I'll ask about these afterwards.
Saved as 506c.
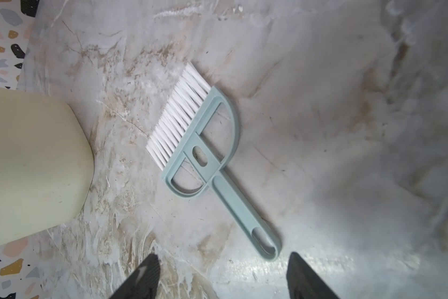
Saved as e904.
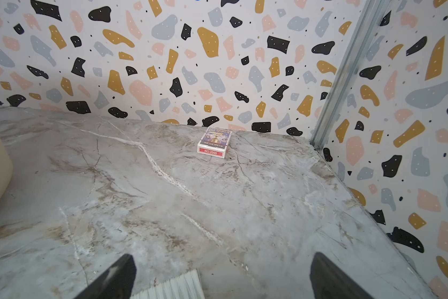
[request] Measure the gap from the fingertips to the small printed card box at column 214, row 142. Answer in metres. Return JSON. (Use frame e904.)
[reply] {"answer_m": 0.302}
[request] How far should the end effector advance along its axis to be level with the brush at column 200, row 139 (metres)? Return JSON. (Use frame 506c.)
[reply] {"answer_m": 0.097}
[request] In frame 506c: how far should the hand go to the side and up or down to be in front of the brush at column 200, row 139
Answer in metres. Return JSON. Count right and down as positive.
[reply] {"right_m": -0.018, "down_m": -0.027}
